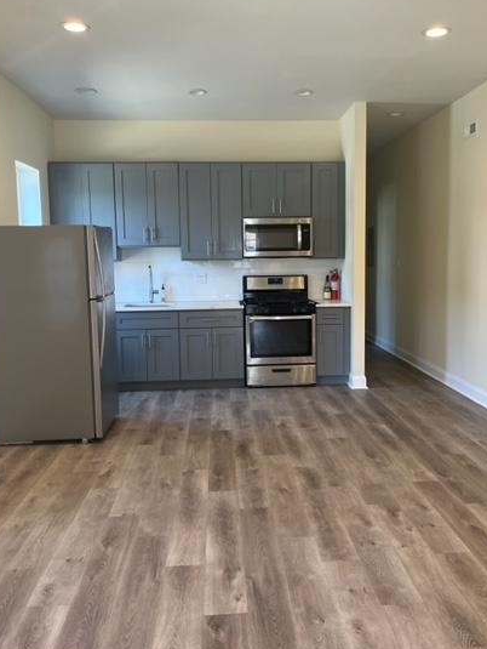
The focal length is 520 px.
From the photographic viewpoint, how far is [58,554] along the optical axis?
2.37m

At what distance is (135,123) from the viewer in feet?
17.8

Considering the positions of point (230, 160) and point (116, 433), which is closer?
point (116, 433)

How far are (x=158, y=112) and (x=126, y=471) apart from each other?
11.5ft

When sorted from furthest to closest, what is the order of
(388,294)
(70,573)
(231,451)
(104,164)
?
(388,294) > (104,164) > (231,451) > (70,573)

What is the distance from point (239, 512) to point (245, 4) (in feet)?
9.07

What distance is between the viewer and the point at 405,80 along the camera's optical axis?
13.8 ft

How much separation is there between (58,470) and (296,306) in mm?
2747

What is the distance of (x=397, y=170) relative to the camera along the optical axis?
6.39 m

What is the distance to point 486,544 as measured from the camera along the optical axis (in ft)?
7.74

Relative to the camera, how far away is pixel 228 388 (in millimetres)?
5272

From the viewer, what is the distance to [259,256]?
535 centimetres

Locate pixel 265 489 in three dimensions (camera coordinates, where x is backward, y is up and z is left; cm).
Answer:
(-298, -94, -13)

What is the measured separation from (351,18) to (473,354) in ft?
9.85

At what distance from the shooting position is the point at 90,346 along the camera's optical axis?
3758 millimetres

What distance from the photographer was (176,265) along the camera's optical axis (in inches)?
221

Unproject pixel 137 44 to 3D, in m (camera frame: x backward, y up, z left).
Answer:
(-3.41, 1.85, 0.70)

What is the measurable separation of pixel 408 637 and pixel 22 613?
1.41 meters

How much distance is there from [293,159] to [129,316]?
7.89ft

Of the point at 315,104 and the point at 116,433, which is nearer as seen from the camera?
the point at 116,433

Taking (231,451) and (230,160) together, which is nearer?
(231,451)

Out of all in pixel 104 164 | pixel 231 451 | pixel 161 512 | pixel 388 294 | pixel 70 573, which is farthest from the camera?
pixel 388 294

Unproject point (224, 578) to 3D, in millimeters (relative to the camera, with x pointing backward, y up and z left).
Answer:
(-2168, -1044, 76)
